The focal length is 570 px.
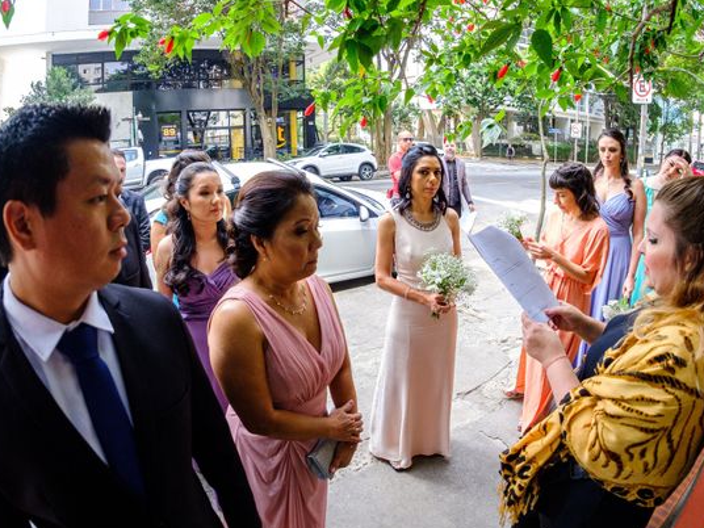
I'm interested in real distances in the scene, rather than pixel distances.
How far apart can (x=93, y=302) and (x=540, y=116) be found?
3.42 m

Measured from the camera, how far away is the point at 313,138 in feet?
111

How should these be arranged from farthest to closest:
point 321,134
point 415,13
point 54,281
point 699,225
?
1. point 321,134
2. point 415,13
3. point 699,225
4. point 54,281

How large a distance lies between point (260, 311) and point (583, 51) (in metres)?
2.71

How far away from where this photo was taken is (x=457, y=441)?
3.80 m

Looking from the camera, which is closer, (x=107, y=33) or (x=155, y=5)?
(x=107, y=33)

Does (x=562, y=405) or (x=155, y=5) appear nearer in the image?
(x=562, y=405)

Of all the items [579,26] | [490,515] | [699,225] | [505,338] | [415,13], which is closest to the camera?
[699,225]

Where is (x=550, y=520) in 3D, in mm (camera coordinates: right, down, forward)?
(681, 879, 1915)

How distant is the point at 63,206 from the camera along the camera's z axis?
1223 mm

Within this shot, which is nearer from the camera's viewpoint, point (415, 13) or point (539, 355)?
point (539, 355)

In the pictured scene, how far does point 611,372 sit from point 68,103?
1527mm

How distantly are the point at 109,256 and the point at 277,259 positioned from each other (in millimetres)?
779

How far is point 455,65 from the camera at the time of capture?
3.48 metres

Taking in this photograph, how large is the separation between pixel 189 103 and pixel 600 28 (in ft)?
99.5

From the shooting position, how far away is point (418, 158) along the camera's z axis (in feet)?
11.4

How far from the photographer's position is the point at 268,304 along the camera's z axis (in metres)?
2.03

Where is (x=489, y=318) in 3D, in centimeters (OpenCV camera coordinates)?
(153, 61, 631)

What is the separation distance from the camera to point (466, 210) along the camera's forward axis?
8.34m

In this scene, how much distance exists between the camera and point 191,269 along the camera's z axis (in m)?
3.26

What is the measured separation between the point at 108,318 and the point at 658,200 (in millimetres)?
1556

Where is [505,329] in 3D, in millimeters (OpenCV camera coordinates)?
(1616, 688, 5985)

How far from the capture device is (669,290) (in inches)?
63.1
